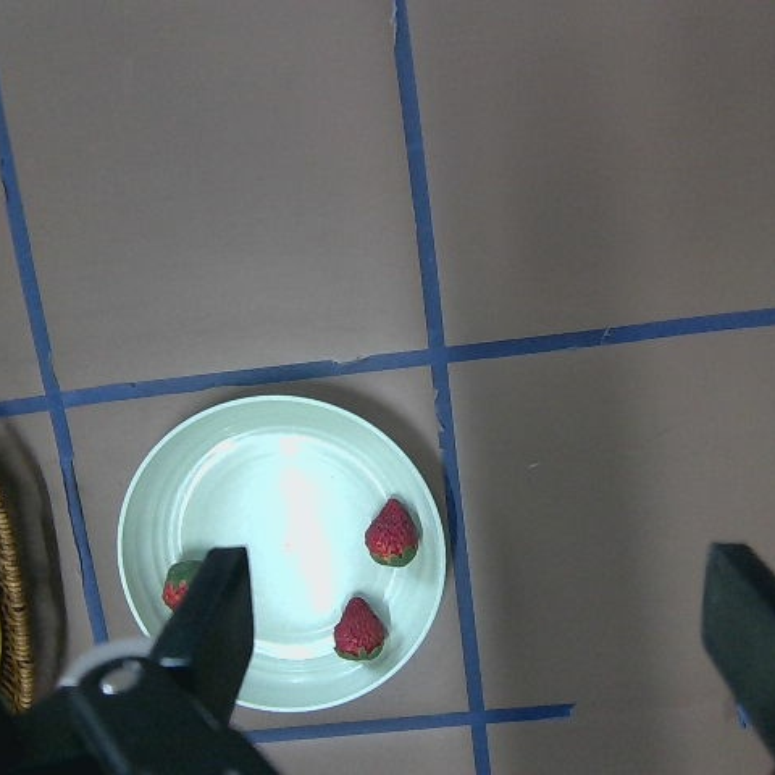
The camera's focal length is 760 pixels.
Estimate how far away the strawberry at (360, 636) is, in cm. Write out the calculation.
Actual span ≈ 3.6 cm
Opposite edges: (360, 598), (360, 659)
Apparent span = 659 − 598 = 61 px
Distance from the camera = focal length × actual span ÷ apparent span = 760 × 3.6 ÷ 61 = 44.9 cm
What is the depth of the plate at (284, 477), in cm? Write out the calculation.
Actual span ≈ 19.7 cm
Opposite edges: (152, 449), (416, 648)
Apparent span = √((416 − 152)² + (648 − 449)²) = 331 px
Distance from the camera = focal length × actual span ÷ apparent span = 760 × 19.7 ÷ 331 = 45.2 cm
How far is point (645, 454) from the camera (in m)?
0.455
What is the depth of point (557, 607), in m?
0.476
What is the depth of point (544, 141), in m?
0.425
